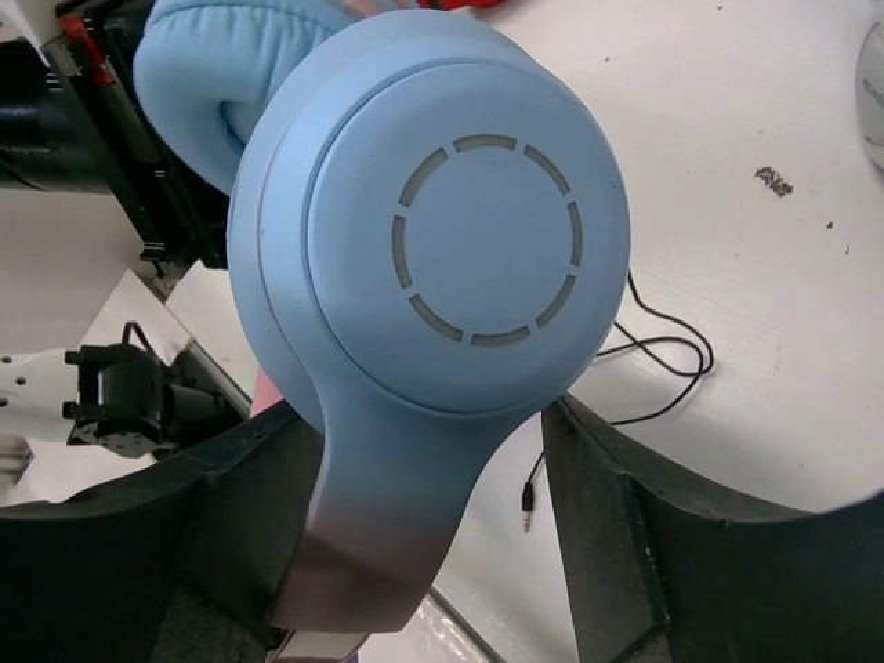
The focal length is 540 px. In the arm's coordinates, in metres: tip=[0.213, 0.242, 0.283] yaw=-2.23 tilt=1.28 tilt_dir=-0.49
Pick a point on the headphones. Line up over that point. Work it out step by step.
Headphones: at (428, 224)
Going straight down, the gripper lands at: (432, 397)
Gap right in the image ~ 0.033 m
Gap up in the image ~ 0.013 m
Image right, in the arm's axes = (cos(yaw), sin(yaw)) = (cos(-2.23), sin(-2.23)) = (-0.612, -0.790)
Image up, in the arm's axes = (-sin(yaw), cos(yaw)) = (0.790, -0.612)
Move = gap right * image right + gap up * image up = 0.033 * (-0.612, -0.790) + 0.013 * (0.790, -0.612) = (-0.010, -0.034) m
New position = tip + move = (0.213, 0.242) + (-0.010, -0.034) = (0.203, 0.208) m
Distance to move = sqrt((-0.010)**2 + (-0.034)**2) = 0.035 m
Lined up already (within 0.02 m)? 0.035 >= 0.02, so no
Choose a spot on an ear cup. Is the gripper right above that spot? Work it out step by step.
Ear cup: at (213, 58)
Going straight down, the gripper lands at: (432, 397)
Gap right in the image ~ -0.020 m
Gap up in the image ~ 0.067 m
Image right, in the arm's axes = (cos(yaw), sin(yaw)) = (cos(-2.23), sin(-2.23)) = (-0.612, -0.790)
Image up, in the arm's axes = (-sin(yaw), cos(yaw)) = (0.790, -0.612)
Move = gap right * image right + gap up * image up = -0.020 * (-0.612, -0.790) + 0.067 * (0.790, -0.612) = (0.065, -0.025) m
New position = tip + move = (0.213, 0.242) + (0.065, -0.025) = (0.278, 0.217) m
Distance to move = sqrt(0.065**2 + (-0.025)**2) = 0.070 m
Lined up (within 0.02 m)? 0.070 >= 0.02, so no
